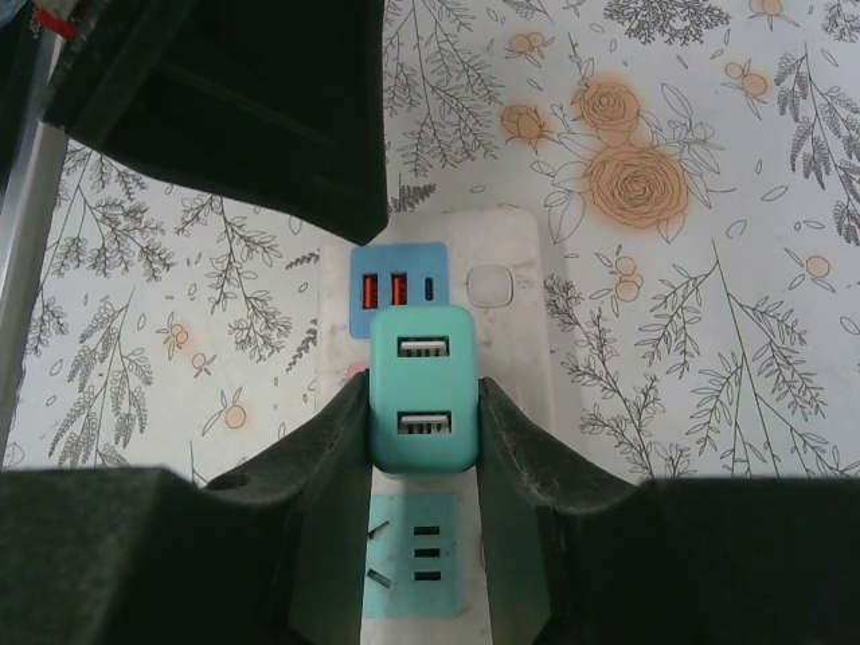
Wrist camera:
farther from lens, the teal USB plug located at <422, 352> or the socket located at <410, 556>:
socket
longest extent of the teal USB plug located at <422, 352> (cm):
3.9
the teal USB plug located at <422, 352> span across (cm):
2.5
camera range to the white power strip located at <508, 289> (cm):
18.0
